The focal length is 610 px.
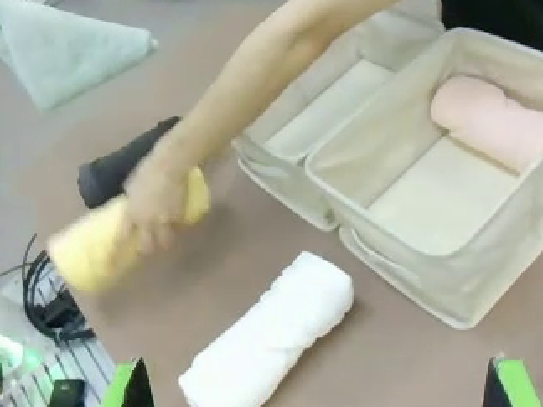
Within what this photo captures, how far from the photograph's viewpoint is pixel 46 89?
0.749 metres

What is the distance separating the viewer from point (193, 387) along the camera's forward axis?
62.6 centimetres

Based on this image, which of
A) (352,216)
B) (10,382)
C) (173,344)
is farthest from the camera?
(10,382)

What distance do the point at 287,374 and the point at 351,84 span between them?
463mm

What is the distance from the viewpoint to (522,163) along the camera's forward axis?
652mm

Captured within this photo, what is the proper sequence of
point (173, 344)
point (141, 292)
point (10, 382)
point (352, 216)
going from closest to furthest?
point (352, 216), point (173, 344), point (141, 292), point (10, 382)

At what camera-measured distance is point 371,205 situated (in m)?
0.766

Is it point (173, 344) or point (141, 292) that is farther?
point (141, 292)

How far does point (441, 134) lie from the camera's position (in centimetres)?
78.7

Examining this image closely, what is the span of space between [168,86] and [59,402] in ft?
1.971

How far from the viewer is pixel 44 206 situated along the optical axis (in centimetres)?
104.8

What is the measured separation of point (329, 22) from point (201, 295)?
385mm

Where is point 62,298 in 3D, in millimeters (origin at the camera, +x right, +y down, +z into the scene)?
(-380, 172, 1057)

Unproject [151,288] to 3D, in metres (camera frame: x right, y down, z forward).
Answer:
(-0.167, 0.118, 0.830)

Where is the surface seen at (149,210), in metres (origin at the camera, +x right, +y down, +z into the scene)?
(-0.143, 0.008, 0.707)

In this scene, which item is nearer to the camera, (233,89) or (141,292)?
(233,89)

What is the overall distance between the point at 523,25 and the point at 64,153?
839mm

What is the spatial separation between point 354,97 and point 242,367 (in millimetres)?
458

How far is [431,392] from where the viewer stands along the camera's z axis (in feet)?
1.961

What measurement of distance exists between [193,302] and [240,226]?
124mm

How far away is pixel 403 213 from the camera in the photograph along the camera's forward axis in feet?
2.438

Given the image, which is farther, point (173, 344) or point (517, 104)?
point (173, 344)

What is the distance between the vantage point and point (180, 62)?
1.155m
